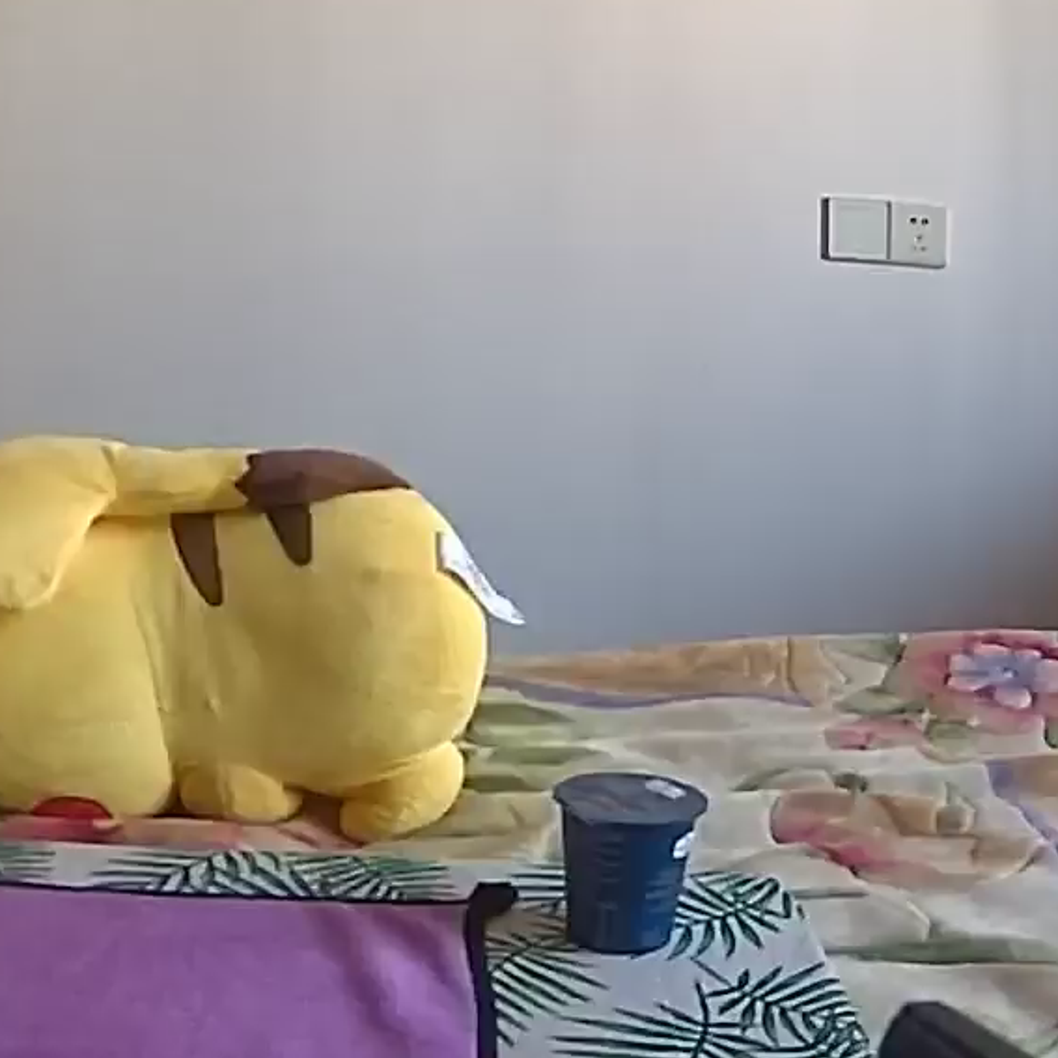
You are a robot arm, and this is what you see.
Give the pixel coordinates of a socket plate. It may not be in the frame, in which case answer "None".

x=870, y=230

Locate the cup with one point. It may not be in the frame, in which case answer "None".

x=629, y=861

